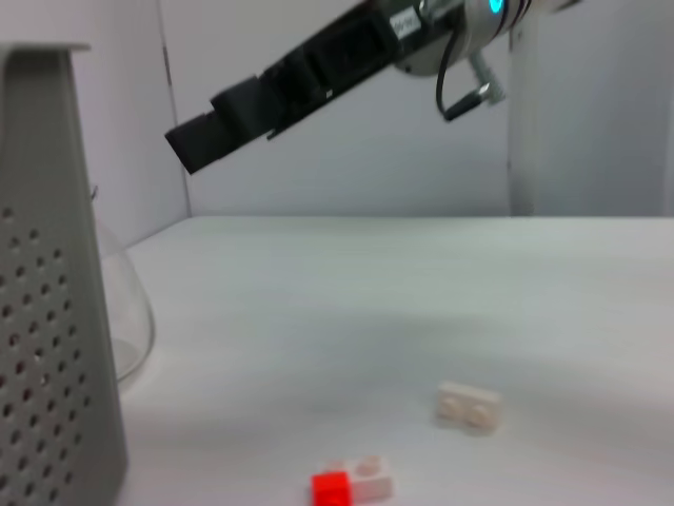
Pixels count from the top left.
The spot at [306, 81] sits 25.5 centimetres from the camera.
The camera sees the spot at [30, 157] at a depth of 21.6 centimetres.
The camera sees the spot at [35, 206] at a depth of 22.3 centimetres.
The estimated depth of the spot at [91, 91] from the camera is 63.6 centimetres.
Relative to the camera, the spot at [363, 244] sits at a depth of 64.5 centimetres.
